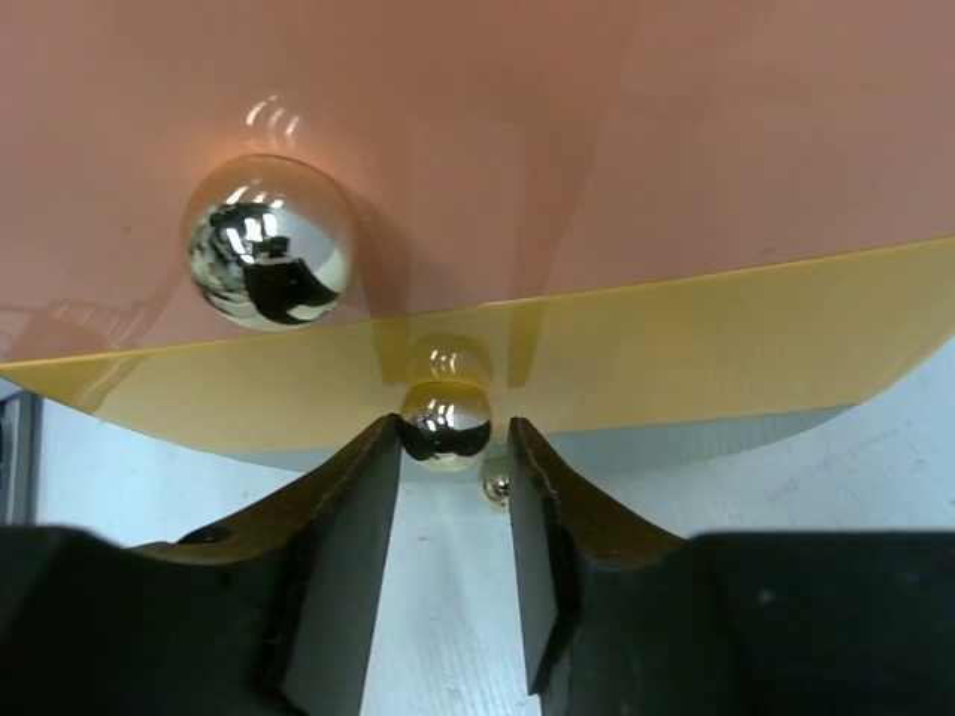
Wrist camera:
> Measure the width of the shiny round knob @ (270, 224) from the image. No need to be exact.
The shiny round knob @ (270, 224) is roughly 2 cm across.
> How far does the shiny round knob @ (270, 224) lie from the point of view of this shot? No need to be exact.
From the lens, the shiny round knob @ (270, 224) is about 7 cm away.
